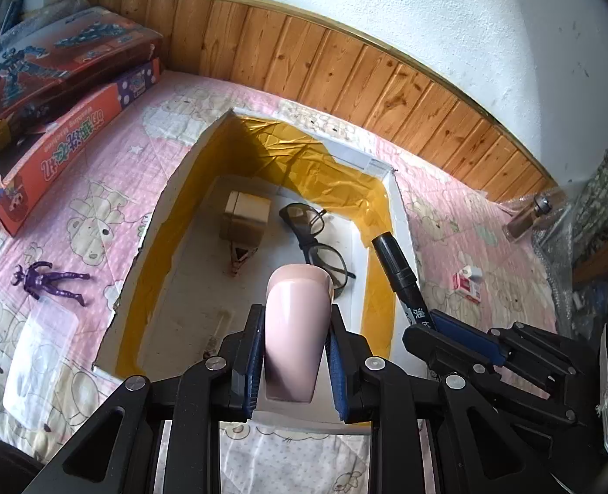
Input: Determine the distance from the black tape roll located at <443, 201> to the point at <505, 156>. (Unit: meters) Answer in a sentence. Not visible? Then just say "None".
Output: None
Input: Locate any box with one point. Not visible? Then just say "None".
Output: <192, 181>
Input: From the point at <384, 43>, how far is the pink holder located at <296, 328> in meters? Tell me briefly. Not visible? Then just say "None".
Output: roughly 0.621 metres
